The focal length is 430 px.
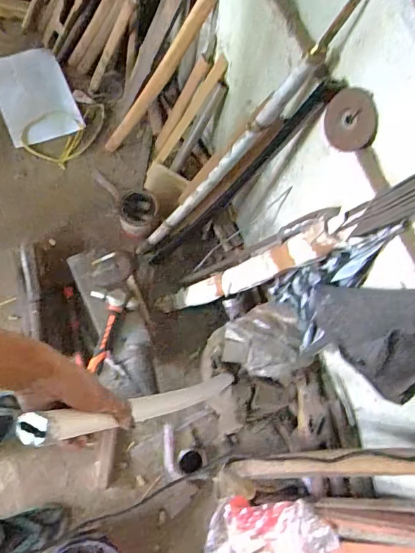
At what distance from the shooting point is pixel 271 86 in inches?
36.39

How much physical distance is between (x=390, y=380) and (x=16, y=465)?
895 mm

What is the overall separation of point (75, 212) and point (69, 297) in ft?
0.890

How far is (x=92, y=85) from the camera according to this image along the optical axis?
1416mm

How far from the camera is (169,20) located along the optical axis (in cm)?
117.9

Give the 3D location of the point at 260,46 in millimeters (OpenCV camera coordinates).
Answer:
(116, -500, 935)

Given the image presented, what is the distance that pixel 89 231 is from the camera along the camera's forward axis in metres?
1.270

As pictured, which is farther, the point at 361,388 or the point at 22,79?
the point at 22,79

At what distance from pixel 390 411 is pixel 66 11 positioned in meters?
1.480

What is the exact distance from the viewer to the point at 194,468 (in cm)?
111.7

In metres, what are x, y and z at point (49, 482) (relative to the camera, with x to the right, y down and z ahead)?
(-0.389, 0.506, 1.058)

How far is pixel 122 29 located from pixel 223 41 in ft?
1.270

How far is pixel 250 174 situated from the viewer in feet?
3.121

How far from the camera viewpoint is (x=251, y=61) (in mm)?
991

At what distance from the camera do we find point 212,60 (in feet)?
3.740

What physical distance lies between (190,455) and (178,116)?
0.972m

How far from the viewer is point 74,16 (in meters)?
1.371

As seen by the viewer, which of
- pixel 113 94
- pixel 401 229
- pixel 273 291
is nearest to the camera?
pixel 401 229

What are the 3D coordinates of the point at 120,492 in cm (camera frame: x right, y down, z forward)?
(-21.6, 53.7, 107.1)

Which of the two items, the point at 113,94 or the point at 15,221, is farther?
the point at 113,94

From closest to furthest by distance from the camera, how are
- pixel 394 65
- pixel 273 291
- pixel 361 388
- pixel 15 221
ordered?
pixel 394 65 < pixel 361 388 < pixel 273 291 < pixel 15 221

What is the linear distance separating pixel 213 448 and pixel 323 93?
0.879 m

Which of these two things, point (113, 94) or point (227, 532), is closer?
point (227, 532)
